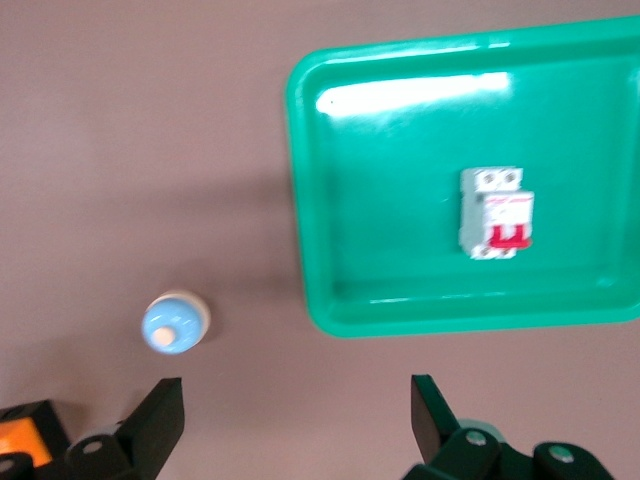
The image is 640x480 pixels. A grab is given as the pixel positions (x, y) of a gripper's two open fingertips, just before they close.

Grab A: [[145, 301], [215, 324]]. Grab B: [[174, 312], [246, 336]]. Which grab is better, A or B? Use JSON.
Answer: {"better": "A", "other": "finger_hits_object"}

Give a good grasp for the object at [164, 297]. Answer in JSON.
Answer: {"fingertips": [[147, 294], [209, 342]]}

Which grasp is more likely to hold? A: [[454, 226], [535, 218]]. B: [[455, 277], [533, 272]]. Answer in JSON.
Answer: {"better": "A", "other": "misses"}

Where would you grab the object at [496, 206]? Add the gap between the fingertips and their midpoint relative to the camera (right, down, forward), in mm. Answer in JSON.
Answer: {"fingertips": [[454, 228], [538, 191]], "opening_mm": 75, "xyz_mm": [149, -27, 331]}

